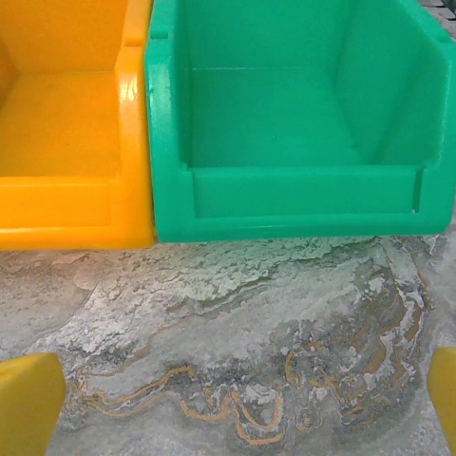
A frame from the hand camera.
Q: The green bin at (298, 124) — how far ahead of the fingertips along the approach axis (centimeters)? Roughly is fine.
A: 17 centimeters ahead.
Q: From what the wrist cam shows, up or down to be dead-on the green bin at (298, 124)?
A: Up, in the image.
Q: Tell me whether the green bin at (298, 124) is left or right of the end effector.
A: Looks like right.
